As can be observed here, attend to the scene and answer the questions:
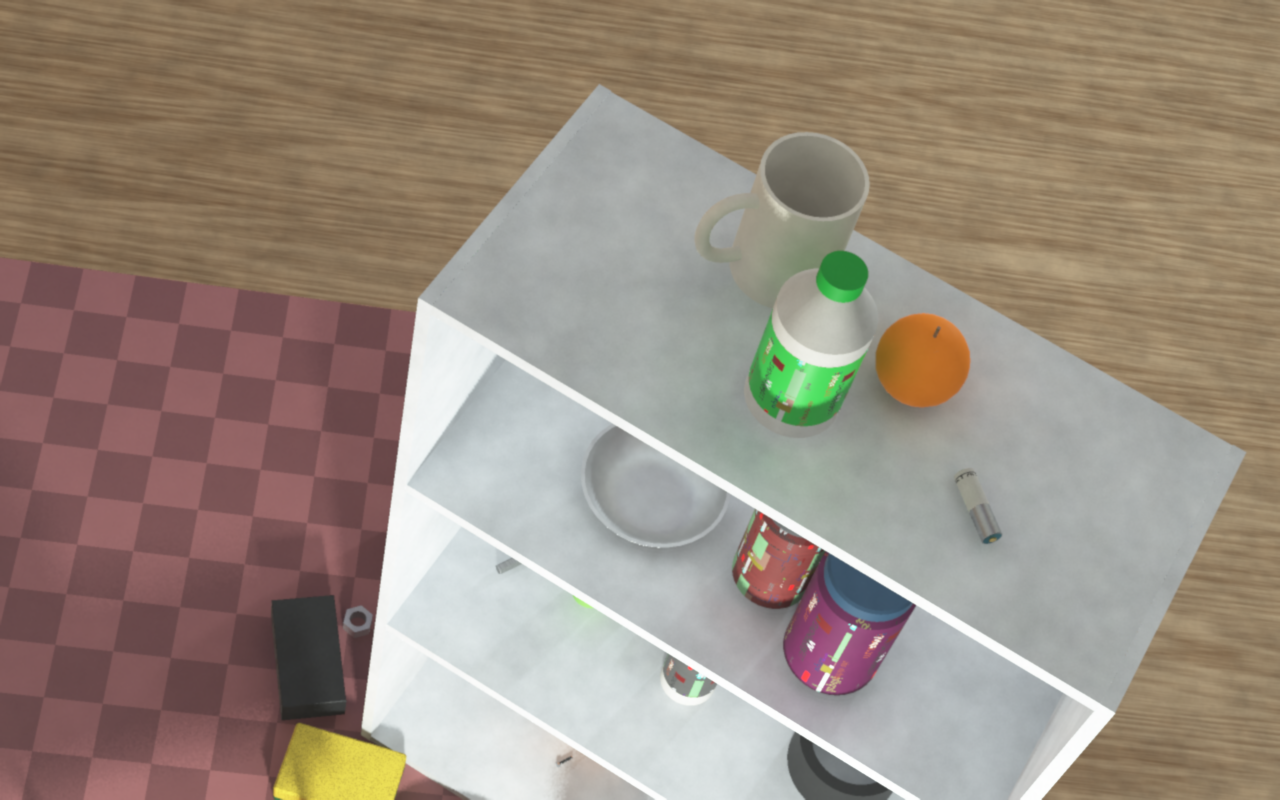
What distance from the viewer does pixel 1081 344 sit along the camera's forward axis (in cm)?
338.8

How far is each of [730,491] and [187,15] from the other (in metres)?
2.316

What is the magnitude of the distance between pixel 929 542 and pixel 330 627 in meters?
0.833

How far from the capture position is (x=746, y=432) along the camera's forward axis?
1396mm

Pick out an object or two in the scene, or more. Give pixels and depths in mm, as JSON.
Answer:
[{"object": "sponge", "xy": [337, 768], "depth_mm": 1974}, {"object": "bowl", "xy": [648, 492], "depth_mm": 1636}]

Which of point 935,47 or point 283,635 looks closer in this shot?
point 283,635

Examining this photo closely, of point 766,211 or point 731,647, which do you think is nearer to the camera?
point 766,211

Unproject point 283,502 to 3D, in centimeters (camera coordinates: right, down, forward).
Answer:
(-35.9, 10.3, 214.0)

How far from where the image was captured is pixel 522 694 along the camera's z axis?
1.797 m

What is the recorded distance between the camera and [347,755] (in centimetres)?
198.2

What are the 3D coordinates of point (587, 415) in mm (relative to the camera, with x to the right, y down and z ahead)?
(-41, 12, 1669)

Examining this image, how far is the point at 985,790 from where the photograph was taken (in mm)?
1554

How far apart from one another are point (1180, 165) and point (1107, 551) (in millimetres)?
2370

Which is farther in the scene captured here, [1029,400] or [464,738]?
[464,738]

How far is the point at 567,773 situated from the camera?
2024 millimetres

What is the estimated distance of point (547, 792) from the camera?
2011 mm

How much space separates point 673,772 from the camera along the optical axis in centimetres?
178.2

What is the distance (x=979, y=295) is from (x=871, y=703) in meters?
1.909
